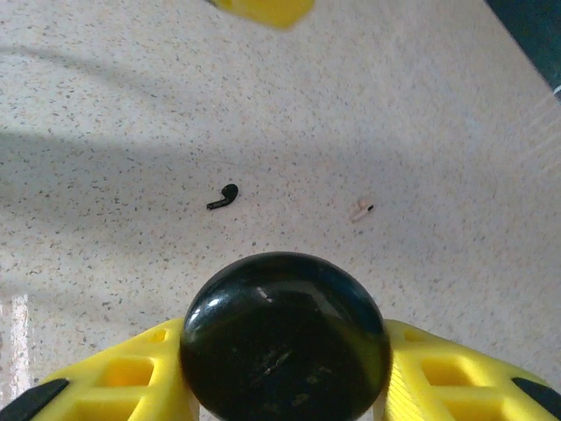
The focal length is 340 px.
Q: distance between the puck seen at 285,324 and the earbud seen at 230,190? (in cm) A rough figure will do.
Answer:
approx 25cm
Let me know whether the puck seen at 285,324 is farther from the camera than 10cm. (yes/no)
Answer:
no
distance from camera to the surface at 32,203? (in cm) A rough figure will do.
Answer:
Estimated at 27cm.
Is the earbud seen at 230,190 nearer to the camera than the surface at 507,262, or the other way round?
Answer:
The earbud seen at 230,190.
